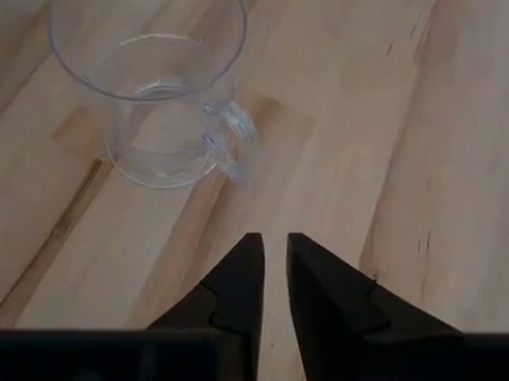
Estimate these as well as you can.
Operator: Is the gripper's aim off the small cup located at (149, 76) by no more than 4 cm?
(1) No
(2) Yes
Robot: (1)
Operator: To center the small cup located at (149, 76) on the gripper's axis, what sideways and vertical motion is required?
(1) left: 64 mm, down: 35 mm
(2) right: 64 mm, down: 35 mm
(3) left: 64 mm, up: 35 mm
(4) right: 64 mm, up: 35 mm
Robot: (3)
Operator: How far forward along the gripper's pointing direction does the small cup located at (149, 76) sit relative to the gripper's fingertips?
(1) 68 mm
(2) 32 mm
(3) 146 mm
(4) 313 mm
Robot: (3)
